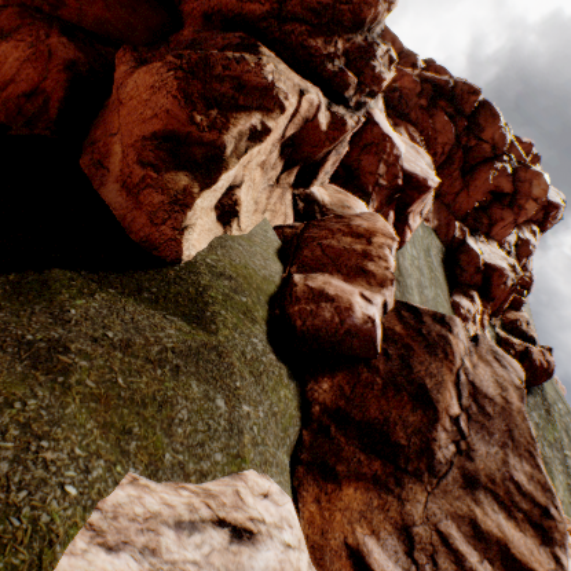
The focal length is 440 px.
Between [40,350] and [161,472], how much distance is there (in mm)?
1424

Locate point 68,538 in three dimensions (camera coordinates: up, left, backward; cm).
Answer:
(-157, 137, -277)

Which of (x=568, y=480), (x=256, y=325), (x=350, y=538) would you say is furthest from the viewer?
(x=568, y=480)

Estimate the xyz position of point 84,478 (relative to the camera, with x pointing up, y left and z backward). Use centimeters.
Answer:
(-133, 142, -307)

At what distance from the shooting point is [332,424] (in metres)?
5.11

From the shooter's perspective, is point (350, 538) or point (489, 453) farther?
point (489, 453)

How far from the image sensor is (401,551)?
4599 mm

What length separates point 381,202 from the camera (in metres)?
20.9

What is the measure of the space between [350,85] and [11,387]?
8033 millimetres

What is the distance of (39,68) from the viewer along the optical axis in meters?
8.50

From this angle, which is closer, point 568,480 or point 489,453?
point 489,453

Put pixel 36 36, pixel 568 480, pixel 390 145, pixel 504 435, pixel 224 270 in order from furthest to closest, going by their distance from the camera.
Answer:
pixel 568 480 > pixel 390 145 > pixel 36 36 > pixel 504 435 > pixel 224 270

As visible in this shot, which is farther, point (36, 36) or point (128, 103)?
point (36, 36)

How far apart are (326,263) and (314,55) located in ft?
13.3

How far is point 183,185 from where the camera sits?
18.9 feet

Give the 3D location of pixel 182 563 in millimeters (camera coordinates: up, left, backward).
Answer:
(-1825, 707, -3069)

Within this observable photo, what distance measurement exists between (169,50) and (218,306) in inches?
195

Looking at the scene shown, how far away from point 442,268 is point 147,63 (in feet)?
142

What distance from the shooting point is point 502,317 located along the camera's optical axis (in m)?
56.4

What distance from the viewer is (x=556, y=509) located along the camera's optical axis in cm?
574

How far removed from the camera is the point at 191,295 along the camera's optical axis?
5.11 meters

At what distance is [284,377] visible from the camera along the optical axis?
16.6ft

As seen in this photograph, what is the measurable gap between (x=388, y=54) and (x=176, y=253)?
7.07 m
